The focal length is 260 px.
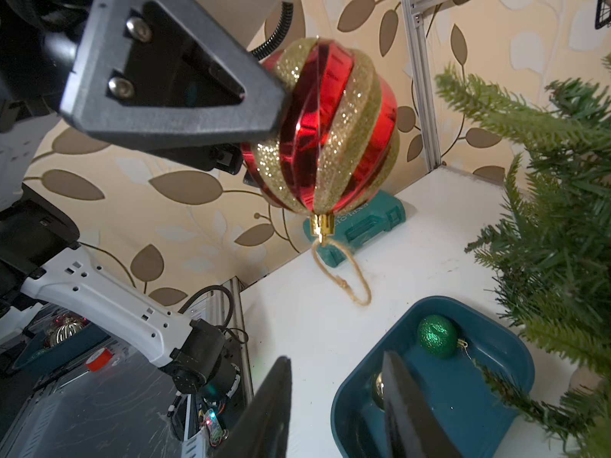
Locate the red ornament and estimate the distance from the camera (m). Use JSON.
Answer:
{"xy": [328, 126], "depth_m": 0.088}

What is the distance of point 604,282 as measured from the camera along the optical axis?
0.453 feet

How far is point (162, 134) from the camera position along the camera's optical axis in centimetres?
9.9

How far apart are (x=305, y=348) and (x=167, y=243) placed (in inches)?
17.85

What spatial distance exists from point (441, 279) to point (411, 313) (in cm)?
13.3

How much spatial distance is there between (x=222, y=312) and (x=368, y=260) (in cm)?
40.3

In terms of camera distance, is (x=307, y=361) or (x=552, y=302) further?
(x=307, y=361)

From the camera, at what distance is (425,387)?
1.200 ft

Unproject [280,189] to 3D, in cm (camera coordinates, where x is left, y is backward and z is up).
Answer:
(0.9, -10.5, 1.5)

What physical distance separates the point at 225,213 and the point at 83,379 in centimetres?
55.9

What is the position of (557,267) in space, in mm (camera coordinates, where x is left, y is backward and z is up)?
(-173, -160, -25)

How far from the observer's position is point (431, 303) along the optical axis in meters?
0.401

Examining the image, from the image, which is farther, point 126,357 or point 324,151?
point 126,357

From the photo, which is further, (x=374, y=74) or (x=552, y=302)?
(x=552, y=302)

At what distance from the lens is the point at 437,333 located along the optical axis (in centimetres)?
37.1

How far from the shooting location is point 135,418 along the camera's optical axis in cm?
57.4

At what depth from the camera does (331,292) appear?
59.4 cm
